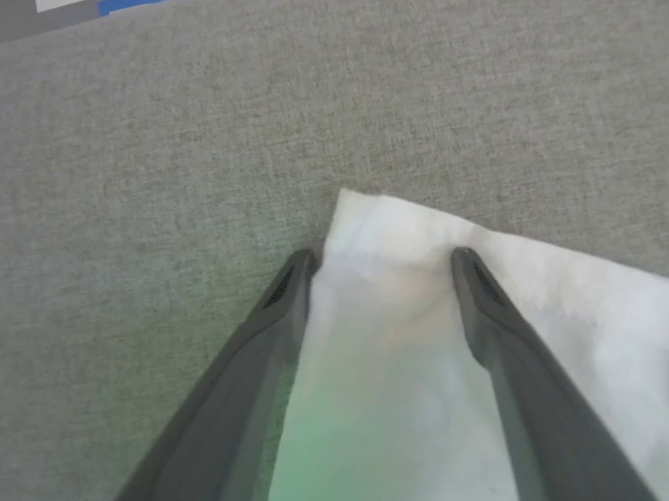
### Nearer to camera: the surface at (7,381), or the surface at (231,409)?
The surface at (231,409)

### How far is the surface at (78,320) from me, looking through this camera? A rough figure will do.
111 mm

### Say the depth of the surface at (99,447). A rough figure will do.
110 mm

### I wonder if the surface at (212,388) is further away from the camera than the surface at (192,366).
No

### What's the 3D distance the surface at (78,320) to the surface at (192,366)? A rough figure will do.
37 mm

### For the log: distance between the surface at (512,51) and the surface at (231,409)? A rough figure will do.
116 mm

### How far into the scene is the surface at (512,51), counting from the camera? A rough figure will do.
98 mm

